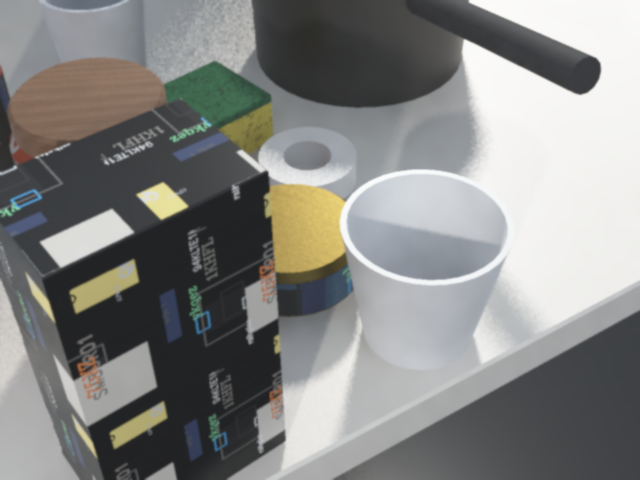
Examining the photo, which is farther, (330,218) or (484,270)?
(330,218)

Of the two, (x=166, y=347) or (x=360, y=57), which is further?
(x=360, y=57)

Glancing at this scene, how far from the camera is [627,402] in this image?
5.118ft

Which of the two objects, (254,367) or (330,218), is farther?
(330,218)

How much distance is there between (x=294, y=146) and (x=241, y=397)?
0.794 ft

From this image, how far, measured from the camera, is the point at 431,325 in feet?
1.487

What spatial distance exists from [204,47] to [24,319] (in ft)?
1.378

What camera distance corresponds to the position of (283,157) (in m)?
0.600

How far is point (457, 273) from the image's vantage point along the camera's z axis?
0.510m

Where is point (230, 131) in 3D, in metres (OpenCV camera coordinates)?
(-0.060, -0.072, 0.603)

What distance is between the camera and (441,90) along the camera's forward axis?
68.7 cm

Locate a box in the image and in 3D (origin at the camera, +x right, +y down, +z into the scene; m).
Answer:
[148,298], at (-0.063, 0.022, 0.334)

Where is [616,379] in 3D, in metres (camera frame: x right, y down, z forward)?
(0.522, 0.246, 1.597)

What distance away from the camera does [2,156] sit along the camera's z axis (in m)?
0.561

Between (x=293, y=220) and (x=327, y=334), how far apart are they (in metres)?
0.070

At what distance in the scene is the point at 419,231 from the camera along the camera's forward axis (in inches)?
19.96

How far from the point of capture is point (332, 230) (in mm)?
519

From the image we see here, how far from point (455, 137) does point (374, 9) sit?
0.348 feet
